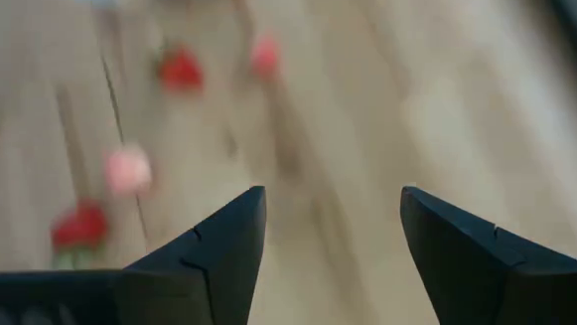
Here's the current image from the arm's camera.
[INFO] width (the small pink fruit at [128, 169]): 36 mm.
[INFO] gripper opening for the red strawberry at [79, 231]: 40 mm.
